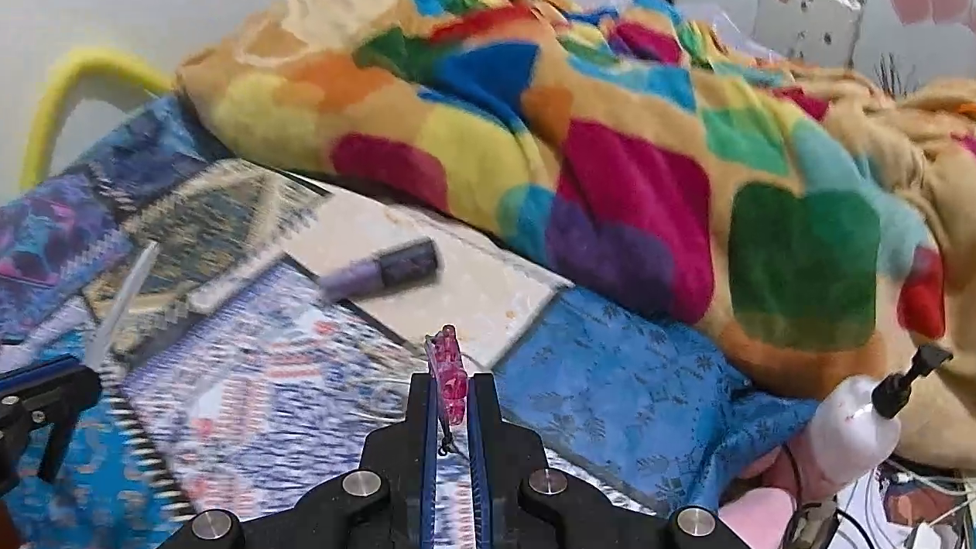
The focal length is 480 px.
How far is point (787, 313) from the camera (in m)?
0.292
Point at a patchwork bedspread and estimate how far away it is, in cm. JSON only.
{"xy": [824, 226], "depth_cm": 28.1}
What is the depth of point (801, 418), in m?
0.260
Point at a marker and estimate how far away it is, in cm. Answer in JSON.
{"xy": [407, 265], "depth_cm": 32.4}
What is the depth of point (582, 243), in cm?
37.0
